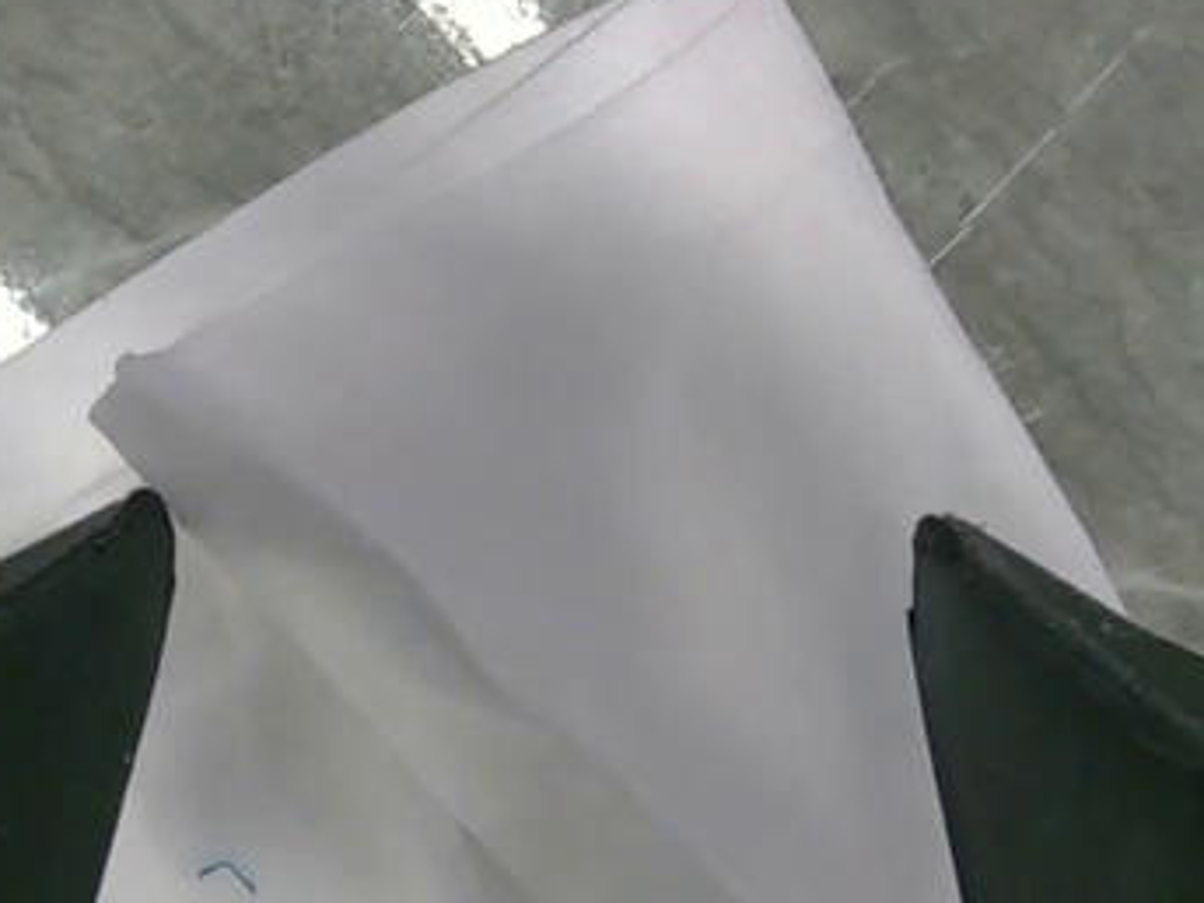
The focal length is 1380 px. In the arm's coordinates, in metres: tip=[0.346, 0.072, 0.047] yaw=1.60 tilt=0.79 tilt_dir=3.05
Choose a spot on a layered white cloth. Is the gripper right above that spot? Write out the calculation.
Layered white cloth: at (530, 894)
Spot straight below the gripper: (514, 486)
Error right in the image: about 0.003 m
Error up in the image: about -0.059 m
Image right, in the arm's axes = (cos(yaw), sin(yaw)) = (cos(1.60), sin(1.60)) = (-0.029, 1.000)
Image up, in the arm's axes = (-sin(yaw), cos(yaw)) = (-1.000, -0.029)
Move = error right * image right + error up * image up = 0.003 * (-0.029, 1.000) + (-0.059) * (-1.000, -0.029) = (0.059, 0.005) m
Target = tip + move = (0.346, 0.072) + (0.059, 0.005) = (0.405, 0.077) m
Distance to move = sqrt(0.059^2 + 0.005^2) = 0.059 m
Lined up (within 0.02 m)? 0.059 >= 0.02, so no
